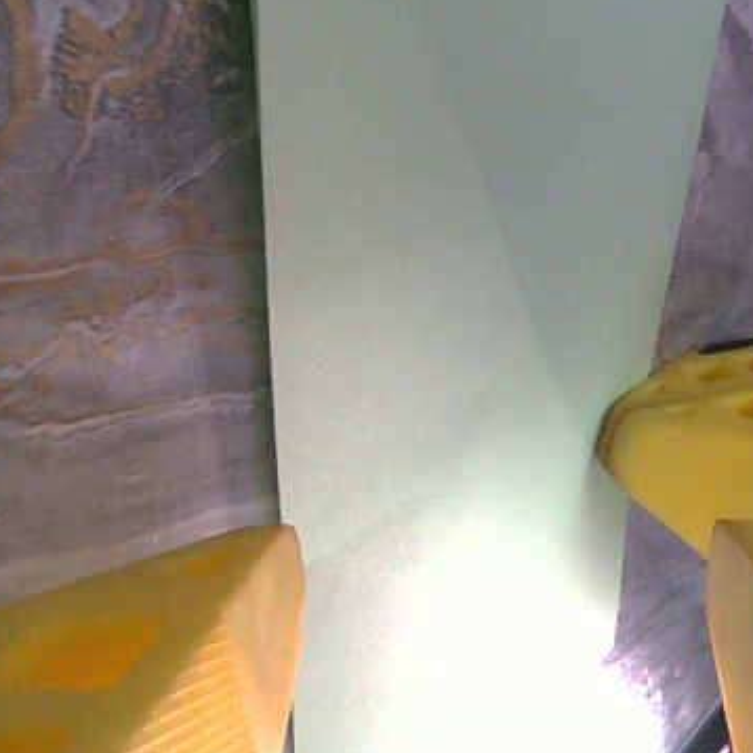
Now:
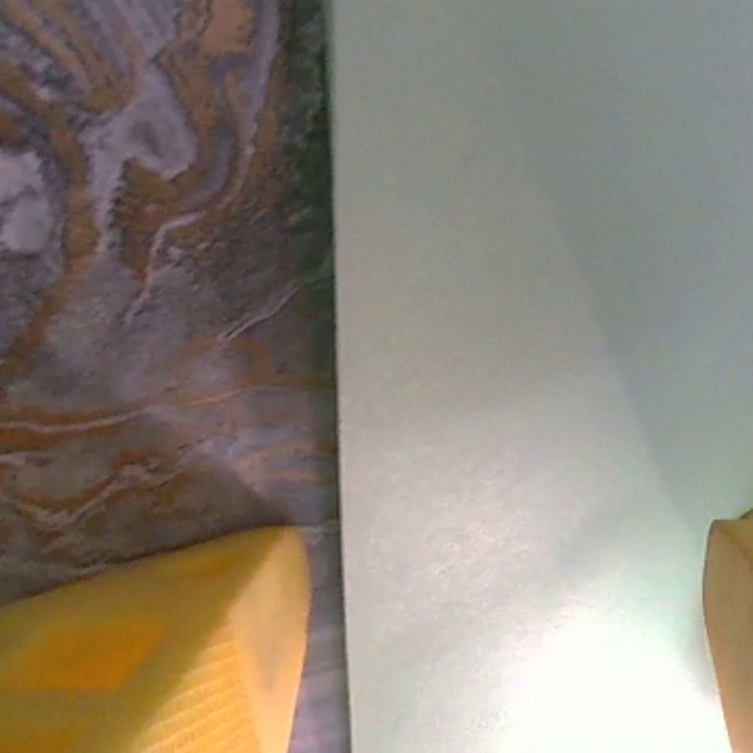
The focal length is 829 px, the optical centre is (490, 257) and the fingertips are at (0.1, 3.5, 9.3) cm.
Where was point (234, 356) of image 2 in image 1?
[169, 213]
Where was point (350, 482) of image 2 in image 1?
[278, 350]
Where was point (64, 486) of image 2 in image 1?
[12, 340]
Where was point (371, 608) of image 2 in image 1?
[300, 480]
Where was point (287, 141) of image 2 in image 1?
[212, 3]
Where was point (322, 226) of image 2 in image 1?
[246, 89]
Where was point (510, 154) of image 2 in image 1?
[407, 29]
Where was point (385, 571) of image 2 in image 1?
[311, 436]
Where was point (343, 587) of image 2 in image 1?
[274, 457]
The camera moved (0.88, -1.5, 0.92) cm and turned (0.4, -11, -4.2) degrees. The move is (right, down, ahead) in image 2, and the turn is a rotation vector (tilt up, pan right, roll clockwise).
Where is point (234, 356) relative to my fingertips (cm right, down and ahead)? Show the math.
Match in image 1: (169, 213)
Lens distortion: small
Without the rotation = (169, 213) rotated by (-0.4, 11, 4.2) degrees = (345, 204)
Parallax in y = 204 - 356 = -152 px
Pixels from centre = 204 - 257 = -53 px
Depth = (focal length × move down - pixels from centre × move ahead) / parallax = (829 × (-1.5) - (-53) × 0.92) / (-152) = (-1243.5 - (-48.76)) / (-152) = -1194.74 / (-152) = 7.9 cm
Right of the camera = (x - centre x) × depth / focal length = (234 - 490) × 7.9 / 829 = -2.4 cm
Down from the camera = (y - centre y) × depth / focal length = (356 - 257) × 7.9 / 829 = 0.9 cm
Offset = (right, down, depth) - fingertips = (-2.4, 0.9, 7.9) - (0.1, 3.5, 9.3) = (-2.5, -2.6, -1.4) cm
Between the fingers? no
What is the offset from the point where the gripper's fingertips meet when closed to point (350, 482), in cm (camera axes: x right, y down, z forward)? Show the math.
Match in image 1: (278, 350)
Lens distortion: small
Without the rotation = (278, 350) rotated by (-0.4, 11, 4.2) degrees = (435, 343)
Parallax in y = 343 - 482 = -139 px
Pixels from centre = 343 - 257 = 86 px
Depth = (focal length × move down - pixels from centre × move ahead) / parallax = (829 × (-1.5) - 86 × 0.92) / (-139) = (-1243.5 - 79.12) / (-139) = -1322.62 / (-139) = 9.5 cm
Right of the camera = (x - centre x) × depth / focal length = (350 - 490) × 9.5 / 829 = -1.6 cm
Down from the camera = (y - centre y) × depth / focal length = (482 - 257) × 9.5 / 829 = 2.6 cm
Offset = (right, down, depth) - fingertips = (-1.6, 2.6, 9.5) - (0.1, 3.5, 9.3) = (-1.7, -0.9, 0.2) cm
Between the fingers? maybe
